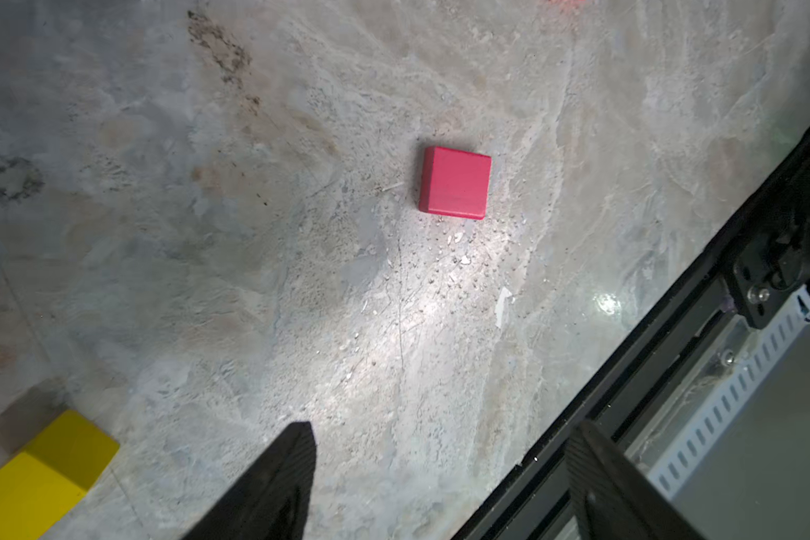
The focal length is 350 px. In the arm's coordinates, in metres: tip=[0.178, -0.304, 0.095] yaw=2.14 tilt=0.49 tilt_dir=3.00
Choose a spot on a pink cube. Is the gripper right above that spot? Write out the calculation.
Pink cube: pixel (454, 182)
Where the gripper would land: (380, 327)
Offset right in the picture ≈ 0.033 m
Offset up in the picture ≈ 0.068 m
Picture right, in the arm's axes = (cos(yaw), sin(yaw)) = (cos(2.14), sin(2.14)) = (-0.539, 0.842)
Picture up, in the arm's axes = (-sin(yaw), cos(yaw)) = (-0.842, -0.539)
Move = offset right × picture right + offset up × picture up = 0.033 × (-0.539, 0.842) + 0.068 × (-0.842, -0.539) = (-0.075, -0.009) m
New position = tip + move = (0.178, -0.304) + (-0.075, -0.009) = (0.103, -0.313) m
Distance to move = √((-0.075)² + (-0.009)²) = 0.076 m
Lined up (within 0.02 m)? 0.076 ≥ 0.02, so no
